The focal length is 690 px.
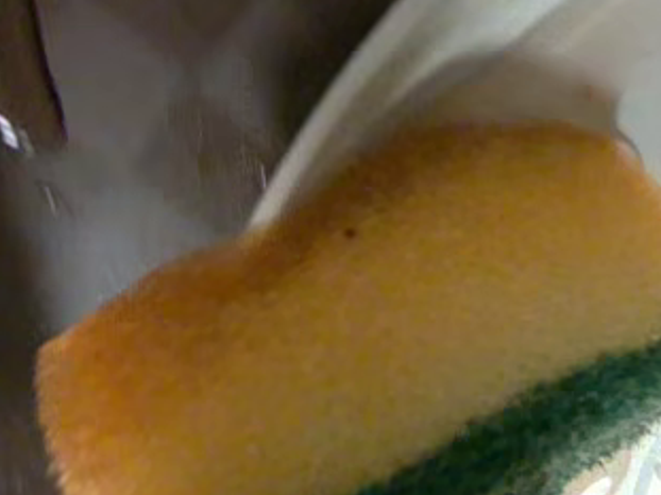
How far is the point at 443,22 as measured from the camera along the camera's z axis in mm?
69

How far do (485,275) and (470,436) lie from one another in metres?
0.016

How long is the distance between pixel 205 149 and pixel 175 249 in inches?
0.48

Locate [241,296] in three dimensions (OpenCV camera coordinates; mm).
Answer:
(-8, 5, 69)

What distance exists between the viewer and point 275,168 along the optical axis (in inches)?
2.94

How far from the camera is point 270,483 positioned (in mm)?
63

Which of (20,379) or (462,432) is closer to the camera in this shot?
(462,432)

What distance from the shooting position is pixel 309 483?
0.064m

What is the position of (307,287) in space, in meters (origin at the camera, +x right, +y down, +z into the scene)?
(-0.002, 0.004, 0.068)

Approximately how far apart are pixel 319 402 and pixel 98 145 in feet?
0.116

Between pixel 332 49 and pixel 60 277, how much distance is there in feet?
0.132

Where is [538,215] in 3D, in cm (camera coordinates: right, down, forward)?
(2.1, -0.3, 6.6)

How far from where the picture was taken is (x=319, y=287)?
0.067 metres

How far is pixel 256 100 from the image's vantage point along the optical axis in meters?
0.072

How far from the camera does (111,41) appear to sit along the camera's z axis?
71mm

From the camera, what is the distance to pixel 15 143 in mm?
76

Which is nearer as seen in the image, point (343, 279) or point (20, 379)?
point (343, 279)

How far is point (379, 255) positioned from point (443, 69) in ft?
0.067

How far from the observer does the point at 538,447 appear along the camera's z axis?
2.51 inches
